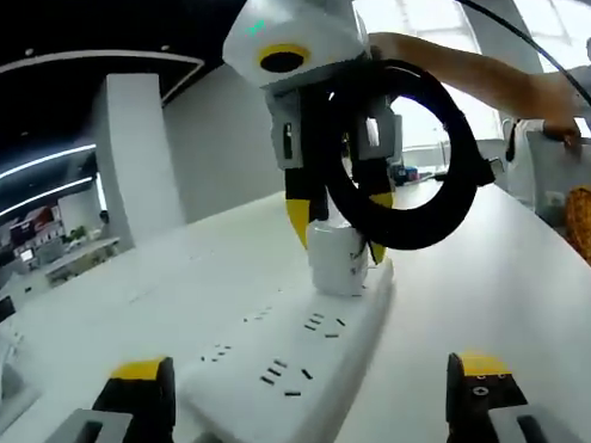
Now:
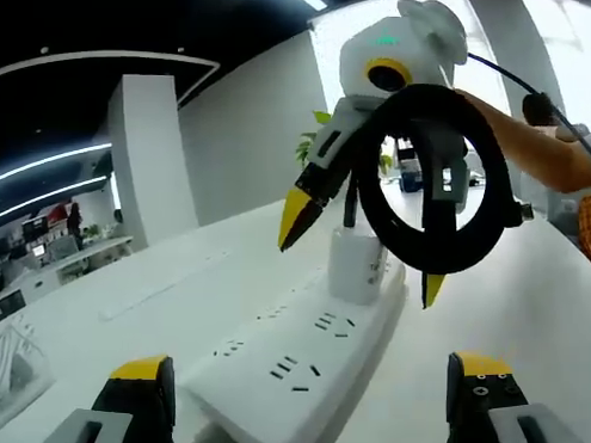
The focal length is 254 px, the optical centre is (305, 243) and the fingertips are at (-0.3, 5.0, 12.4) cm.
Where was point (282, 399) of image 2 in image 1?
[274, 404]
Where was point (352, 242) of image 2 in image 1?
[330, 235]
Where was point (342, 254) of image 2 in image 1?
[321, 249]
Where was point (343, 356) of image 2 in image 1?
[334, 357]
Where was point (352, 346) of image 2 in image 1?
[343, 347]
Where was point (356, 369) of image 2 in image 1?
[348, 371]
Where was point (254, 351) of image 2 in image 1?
[243, 356]
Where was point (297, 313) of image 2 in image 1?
[285, 314]
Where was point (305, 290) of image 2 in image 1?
[291, 290]
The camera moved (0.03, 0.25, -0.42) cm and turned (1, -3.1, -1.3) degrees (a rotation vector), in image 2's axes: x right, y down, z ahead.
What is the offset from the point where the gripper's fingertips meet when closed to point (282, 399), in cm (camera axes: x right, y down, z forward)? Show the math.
Match in image 1: (274, 404)
Lens distortion: too large to triangulate
Depth ≈ 10.2 cm
Right of the camera ≈ -1.1 cm
Down from the camera ≈ 7.3 cm
From the fingertips = (right, down, depth) - fingertips = (-1.1, 7.3, 10.2) - (-0.3, 5.0, 12.4) = (-0.8, 2.3, -2.2) cm
Between the fingers? no
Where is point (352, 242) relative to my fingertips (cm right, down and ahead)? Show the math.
Match in image 1: (330, 235)
Lens distortion: small
Without the rotation = (330, 235) rotated by (-1, 3.1, 1.3) degrees = (344, 240)
Parallax in x = 344 - 352 = -8 px, too small to triangulate
Depth ≈ 16.4 cm
Right of the camera = (x - centre x) · depth / focal length = (352 - 305) · 16.4 / 254 = 3.0 cm
Down from the camera = (y - centre y) · depth / focal length = (242 - 243) · 16.4 / 254 = -0.1 cm
From the fingertips = (right, down, depth) - fingertips = (3.0, -0.1, 16.4) - (-0.3, 5.0, 12.4) = (3.3, -5.1, 4.0) cm
Between the fingers? no
